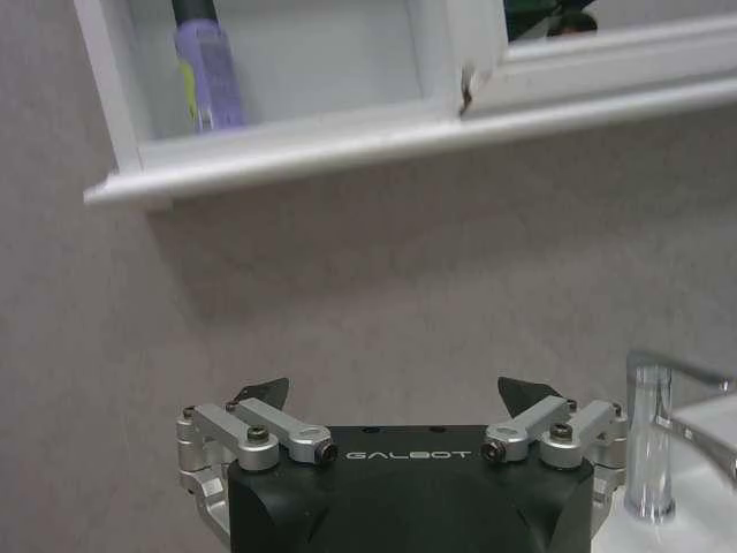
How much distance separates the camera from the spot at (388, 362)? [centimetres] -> Approximately 51.1 cm.
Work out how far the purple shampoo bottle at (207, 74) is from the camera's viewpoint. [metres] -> Approximately 0.369 m.
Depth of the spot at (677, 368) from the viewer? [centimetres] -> Approximately 44.1 cm.
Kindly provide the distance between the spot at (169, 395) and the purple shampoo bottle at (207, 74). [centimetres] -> Approximately 31.8 cm.
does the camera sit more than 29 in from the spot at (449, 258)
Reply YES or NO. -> NO.
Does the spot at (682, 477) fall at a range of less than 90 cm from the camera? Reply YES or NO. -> YES.
